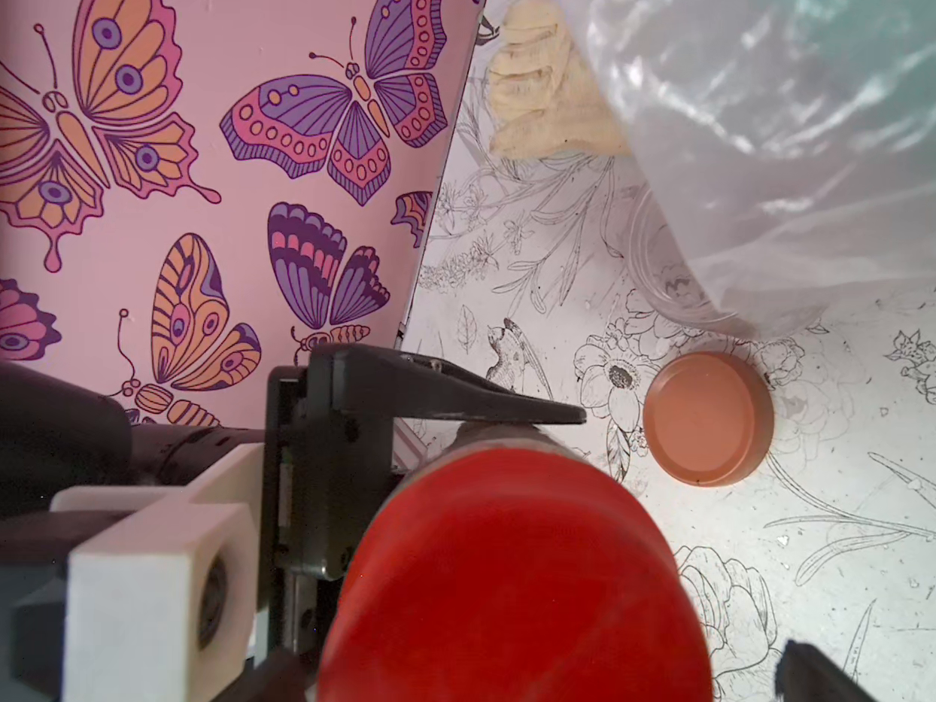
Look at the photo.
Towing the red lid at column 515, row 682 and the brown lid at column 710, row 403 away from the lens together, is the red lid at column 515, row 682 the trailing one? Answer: yes
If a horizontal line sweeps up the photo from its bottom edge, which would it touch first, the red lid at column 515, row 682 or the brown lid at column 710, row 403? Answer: the red lid
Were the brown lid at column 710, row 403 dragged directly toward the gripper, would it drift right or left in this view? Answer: left
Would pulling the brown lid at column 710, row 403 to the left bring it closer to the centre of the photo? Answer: yes
